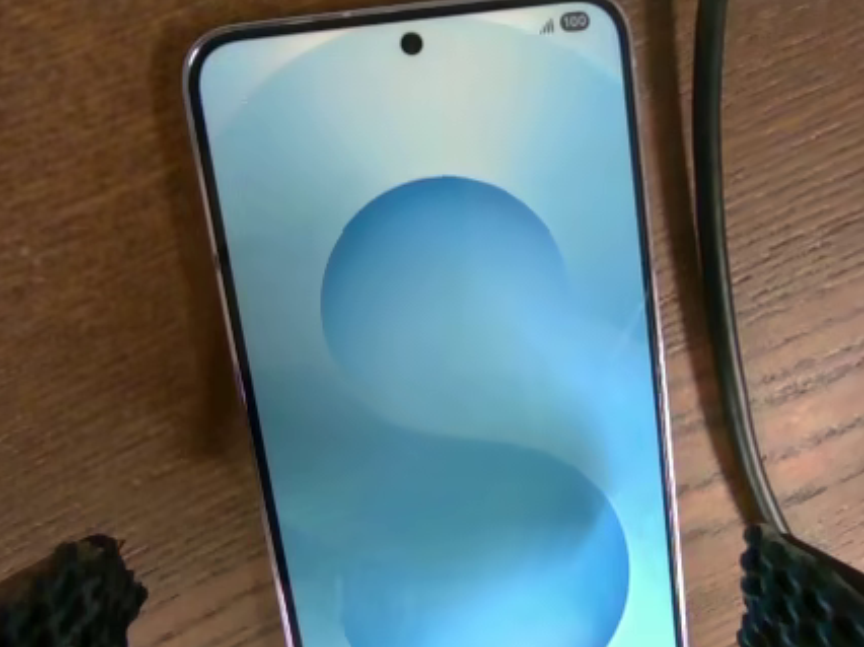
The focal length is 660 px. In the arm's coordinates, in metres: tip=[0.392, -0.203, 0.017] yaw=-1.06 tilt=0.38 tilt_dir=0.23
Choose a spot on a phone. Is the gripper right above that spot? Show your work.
Phone: pixel (433, 357)
Where the gripper would land: (427, 525)
Gap right in the image ≈ 0.001 m
Gap up in the image ≈ 0.029 m
Image right, in the arm's axes = (cos(yaw), sin(yaw)) = (cos(-1.06), sin(-1.06)) = (0.489, -0.872)
Image up, in the arm's axes = (-sin(yaw), cos(yaw)) = (0.872, 0.489)
Move = gap right × image right + gap up × image up = 0.001 × (0.489, -0.872) + 0.029 × (0.872, 0.489) = (0.026, 0.013) m
Target = tip + move = (0.392, -0.203) + (0.026, 0.013) = (0.418, -0.190) m
Length of the move = √(0.026² + 0.013²) = 0.029 m
Lined up (within 0.02 m)? 0.029 ≥ 0.02, so no
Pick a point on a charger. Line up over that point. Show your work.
Charger: pixel (725, 276)
Where the gripper would land: (427, 525)
Gap right in the image ≈ 0.055 m
Gap up in the image ≈ 0.043 m
Image right, in the arm's axes = (cos(yaw), sin(yaw)) = (cos(-1.06), sin(-1.06)) = (0.489, -0.872)
Image up, in the arm's axes = (-sin(yaw), cos(yaw)) = (0.872, 0.489)
Move = gap right × image right + gap up × image up = 0.055 × (0.489, -0.872) + 0.043 × (0.872, 0.489) = (0.064, -0.027) m
Target = tip + move = (0.392, -0.203) + (0.064, -0.027) = (0.456, -0.230) m
Length of the move = √(0.064² + (-0.027)²) = 0.069 m
Lined up before the move (within 0.02 m)? 0.069 ≥ 0.02, so no
